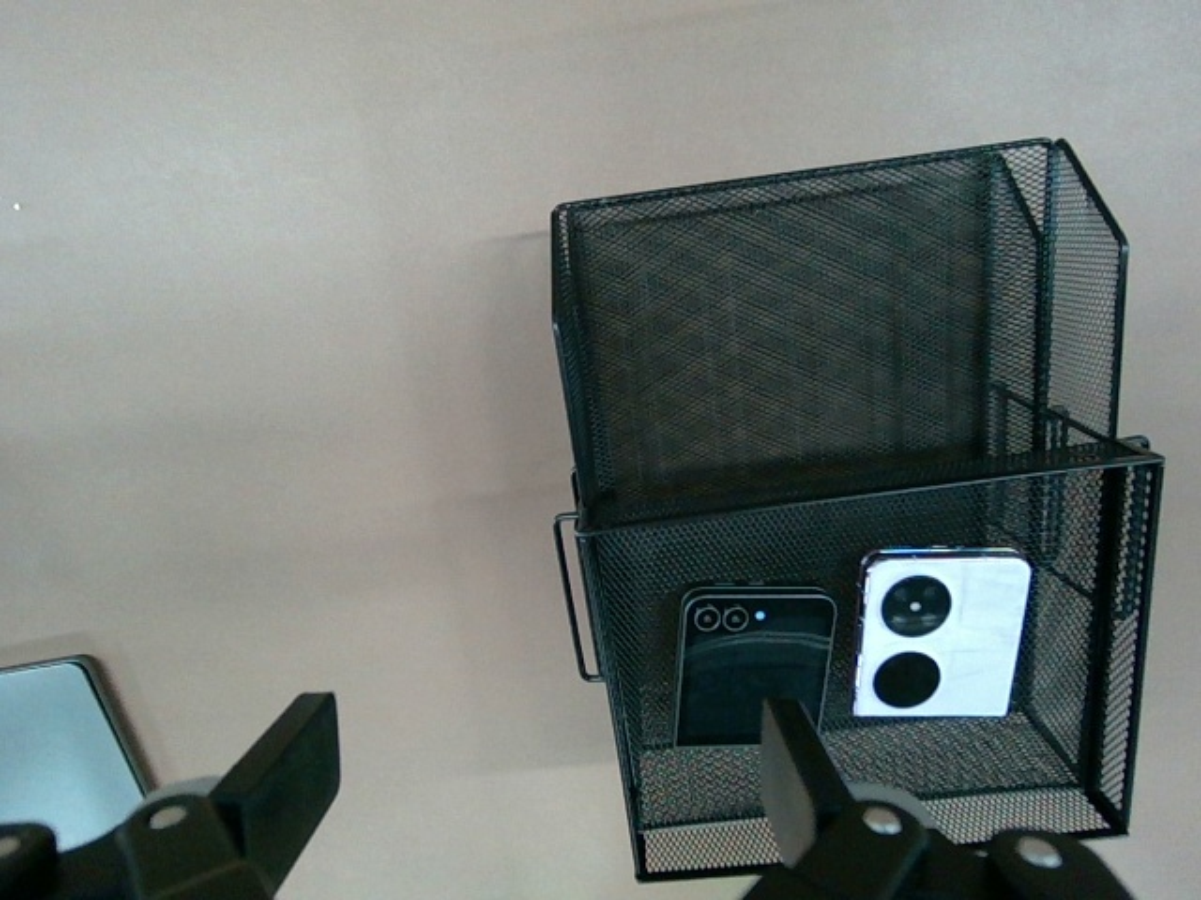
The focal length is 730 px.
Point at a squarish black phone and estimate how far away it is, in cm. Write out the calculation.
Position in the image: (751, 666)
Edge pixels: (678, 667), (826, 667)
Span in pixels = 826 - 678 = 148 px
True span ≈ 7.0 cm
Depth = focal length * true span / span in pixels = 730 * 7.0 / 148 = 34.5 cm
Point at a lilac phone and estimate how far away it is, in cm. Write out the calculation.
Position in the image: (941, 632)
Edge pixels: (860, 633), (1021, 633)
Span in pixels = 1021 - 860 = 161 px
True span ≈ 7.6 cm
Depth = focal length * true span / span in pixels = 730 * 7.6 / 161 = 34.5 cm
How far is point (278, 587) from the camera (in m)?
0.491
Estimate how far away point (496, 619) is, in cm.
49.7
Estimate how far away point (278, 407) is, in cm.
45.4
